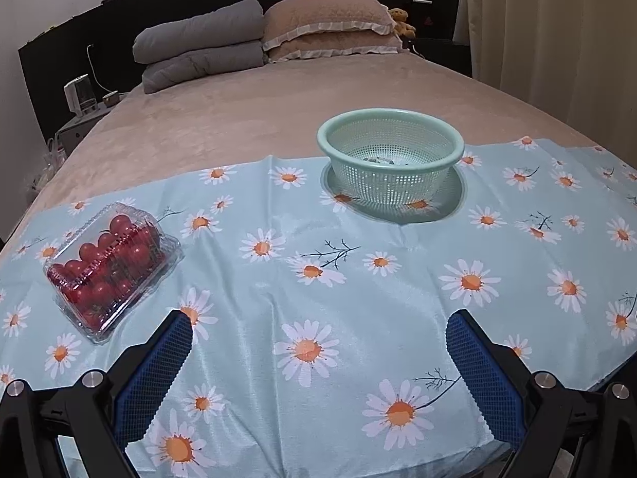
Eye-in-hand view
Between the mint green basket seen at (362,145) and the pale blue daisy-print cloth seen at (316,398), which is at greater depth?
the mint green basket
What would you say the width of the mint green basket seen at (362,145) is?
16.8 cm
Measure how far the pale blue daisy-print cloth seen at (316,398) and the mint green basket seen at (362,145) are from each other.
40.6 cm
